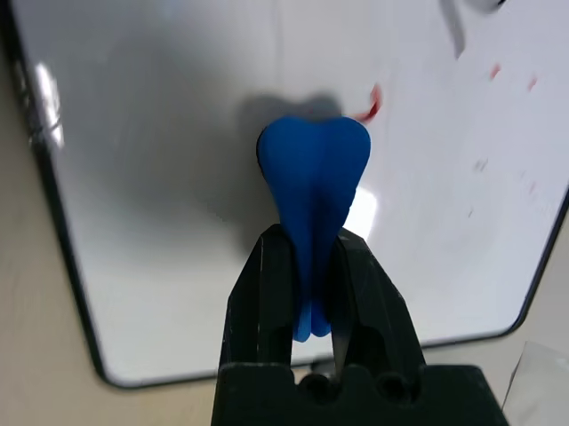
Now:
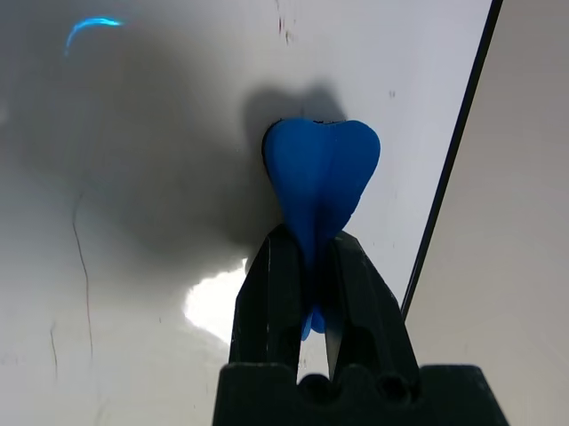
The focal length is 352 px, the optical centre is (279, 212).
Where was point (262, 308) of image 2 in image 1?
on the gripper
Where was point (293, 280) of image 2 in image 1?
on the gripper
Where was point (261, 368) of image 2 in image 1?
on the gripper
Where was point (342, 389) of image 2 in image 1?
on the gripper
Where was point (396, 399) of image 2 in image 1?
on the gripper
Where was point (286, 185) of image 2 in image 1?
moved
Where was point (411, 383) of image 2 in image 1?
on the gripper
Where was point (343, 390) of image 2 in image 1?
on the gripper
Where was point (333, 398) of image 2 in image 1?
on the gripper
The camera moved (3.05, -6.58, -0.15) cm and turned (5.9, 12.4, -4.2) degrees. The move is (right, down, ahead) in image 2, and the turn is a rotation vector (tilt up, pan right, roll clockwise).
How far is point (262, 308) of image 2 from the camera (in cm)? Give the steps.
Same point in image 1: it moves with the camera, so can't triangulate
Depth by eye ≈ 8.4 cm
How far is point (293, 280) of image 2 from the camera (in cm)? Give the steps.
Same point in image 1: it moves with the camera, so can't triangulate
Depth by eye ≈ 9.1 cm
